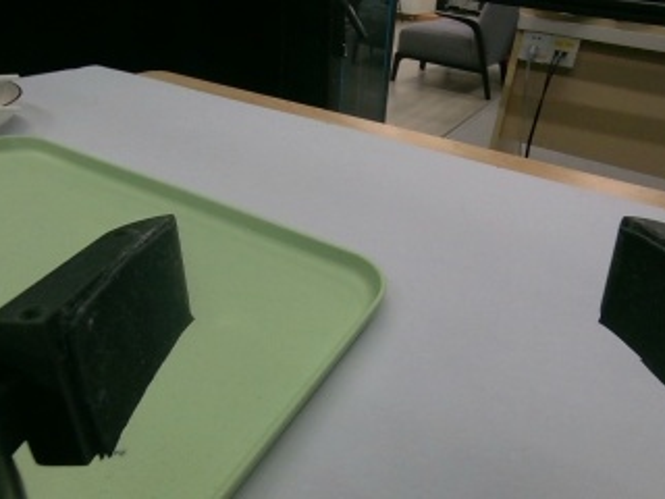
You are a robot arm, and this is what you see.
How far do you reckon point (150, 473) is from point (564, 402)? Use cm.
18.2
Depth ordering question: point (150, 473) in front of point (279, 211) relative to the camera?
Yes.
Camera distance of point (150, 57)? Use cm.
122.0
